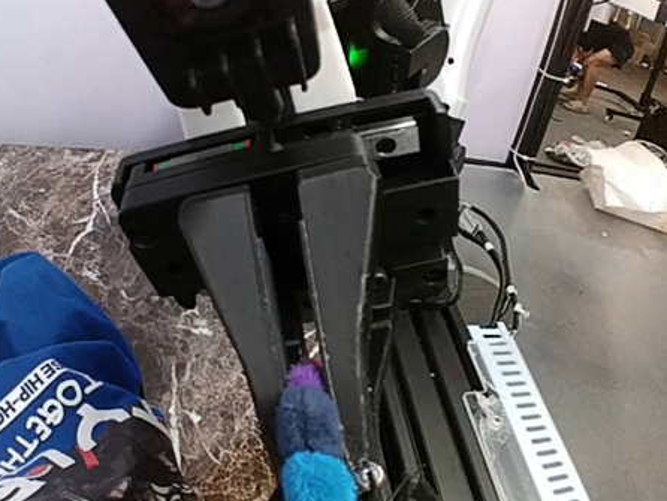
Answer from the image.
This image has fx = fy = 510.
How far off is the spot at pixel (29, 392) from whoever took this picture (cm)? Answer: Roughly 22.8 cm from the viewpoint.
Which of the spot at pixel (624, 266) or the spot at pixel (284, 476) is the shorter distance from the camera? Answer: The spot at pixel (284, 476) is closer to the camera.
Could you estimate how far the spot at pixel (595, 458) is from the camera (cm)? Answer: Estimated at 32.9 cm.
What's the depth of the spot at pixel (280, 181) in this frame (cm)? Answer: The camera is 13.0 cm from the spot at pixel (280, 181).
I want to know how far the spot at pixel (228, 159) is from the camera. Give it in cm. Answer: 13.6 cm from the camera.
Please report the distance between the lens and the spot at pixel (157, 75). Give it in cm. Answer: Roughly 9.7 cm.
Quick check: how far is the spot at pixel (595, 458) from the spot at pixel (29, 392) (cm)? Answer: Straight line: 37.7 cm.
